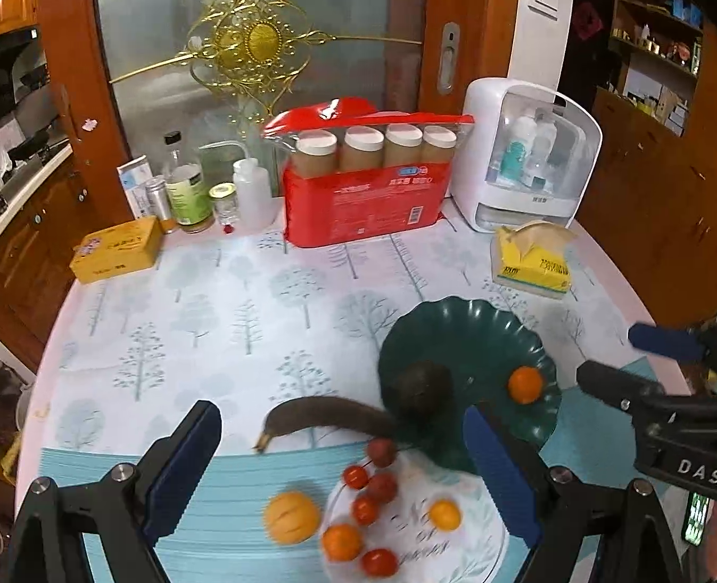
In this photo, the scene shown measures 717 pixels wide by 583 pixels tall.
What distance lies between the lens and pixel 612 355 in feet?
1.375

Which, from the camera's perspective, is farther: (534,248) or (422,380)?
(534,248)

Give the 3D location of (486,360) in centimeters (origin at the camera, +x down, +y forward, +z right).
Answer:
(8.8, 40.0, 16.8)

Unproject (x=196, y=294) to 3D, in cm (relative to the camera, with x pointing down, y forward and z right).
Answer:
(0.2, 46.0, -24.8)

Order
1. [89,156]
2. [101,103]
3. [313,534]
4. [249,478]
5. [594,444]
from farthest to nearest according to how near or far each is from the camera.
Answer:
[89,156]
[101,103]
[594,444]
[249,478]
[313,534]

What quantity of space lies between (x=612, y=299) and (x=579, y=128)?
1.092ft

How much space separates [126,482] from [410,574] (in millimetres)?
308

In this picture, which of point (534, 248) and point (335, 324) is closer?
point (335, 324)

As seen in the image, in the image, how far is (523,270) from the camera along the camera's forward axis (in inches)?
18.67

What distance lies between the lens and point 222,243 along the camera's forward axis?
0.544 m

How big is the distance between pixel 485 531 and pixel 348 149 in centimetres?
50.2

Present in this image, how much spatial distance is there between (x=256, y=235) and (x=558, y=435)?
0.570 metres

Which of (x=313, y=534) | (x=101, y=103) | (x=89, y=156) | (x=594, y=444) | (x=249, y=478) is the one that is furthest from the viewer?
(x=89, y=156)

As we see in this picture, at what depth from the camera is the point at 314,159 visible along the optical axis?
1.340 feet

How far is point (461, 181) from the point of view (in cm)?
58.1

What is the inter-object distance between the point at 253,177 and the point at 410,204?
26.6cm

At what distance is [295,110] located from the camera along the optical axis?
1.281 ft

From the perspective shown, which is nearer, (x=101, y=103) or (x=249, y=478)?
(x=249, y=478)

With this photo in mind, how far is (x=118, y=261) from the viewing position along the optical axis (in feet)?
1.534

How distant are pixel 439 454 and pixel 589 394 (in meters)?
0.203

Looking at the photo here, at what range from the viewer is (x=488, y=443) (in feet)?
0.292

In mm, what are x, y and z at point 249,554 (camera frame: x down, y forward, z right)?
(258, 233, -104)

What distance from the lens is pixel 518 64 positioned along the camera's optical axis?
511 mm
